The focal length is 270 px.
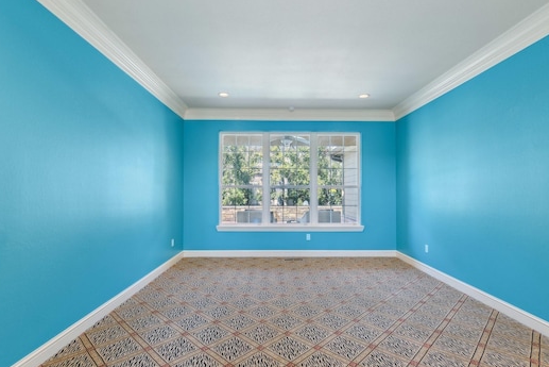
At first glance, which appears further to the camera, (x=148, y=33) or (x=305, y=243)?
(x=305, y=243)

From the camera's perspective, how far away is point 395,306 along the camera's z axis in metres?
2.89

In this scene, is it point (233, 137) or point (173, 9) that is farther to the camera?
point (233, 137)

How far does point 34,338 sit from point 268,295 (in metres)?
2.10

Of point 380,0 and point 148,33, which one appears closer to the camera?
point 380,0

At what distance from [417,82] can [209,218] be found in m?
4.01

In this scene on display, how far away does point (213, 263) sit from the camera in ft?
15.0

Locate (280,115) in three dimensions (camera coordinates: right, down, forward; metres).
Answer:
(0.13, -1.28, 5.08)

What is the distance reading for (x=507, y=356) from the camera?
1.98 metres

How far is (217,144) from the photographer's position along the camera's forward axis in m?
5.04

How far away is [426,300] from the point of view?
120 inches

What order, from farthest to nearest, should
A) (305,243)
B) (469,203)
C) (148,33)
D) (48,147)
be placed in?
(305,243) → (469,203) → (148,33) → (48,147)

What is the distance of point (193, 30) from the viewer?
8.30 feet

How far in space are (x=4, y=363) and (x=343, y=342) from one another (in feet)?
7.62

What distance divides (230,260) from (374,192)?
2.96 m

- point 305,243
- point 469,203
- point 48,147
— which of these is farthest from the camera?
point 305,243

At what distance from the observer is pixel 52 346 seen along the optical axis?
200cm

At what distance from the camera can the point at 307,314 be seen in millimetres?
2704

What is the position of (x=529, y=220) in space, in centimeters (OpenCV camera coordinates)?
(234, 34, 243)

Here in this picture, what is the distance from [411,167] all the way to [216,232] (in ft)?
12.0

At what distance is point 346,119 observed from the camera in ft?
16.7

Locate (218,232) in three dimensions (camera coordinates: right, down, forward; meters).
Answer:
(-1.05, 0.92, 4.99)

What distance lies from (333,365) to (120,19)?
10.8ft
